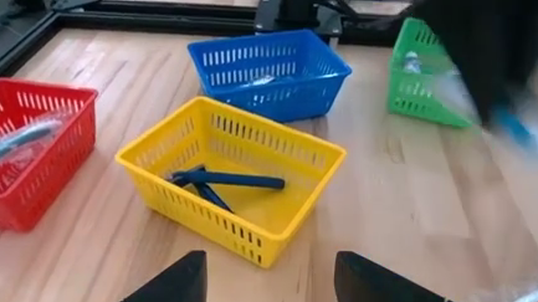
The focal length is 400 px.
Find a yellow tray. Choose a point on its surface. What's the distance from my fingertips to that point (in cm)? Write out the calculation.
Where the fingertips would meet: at (274, 273), depth: about 11.0 cm
Yellow tray: at (213, 136), depth: about 38.7 cm
Forward = object depth - fingertip depth = 38.7 - 11.0 = 27.7 cm
Right of the fingertips: about -3.3 cm
Down from the fingertips: about -8.3 cm
Straight-line distance = sqrt(forward^2 + right^2 + down^2) = sqrt(27.7^2 + (-3.3)^2 + (-8.3)^2) = 29.1 cm
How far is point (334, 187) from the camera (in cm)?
37.3
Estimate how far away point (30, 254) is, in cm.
31.7
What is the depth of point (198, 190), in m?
0.344
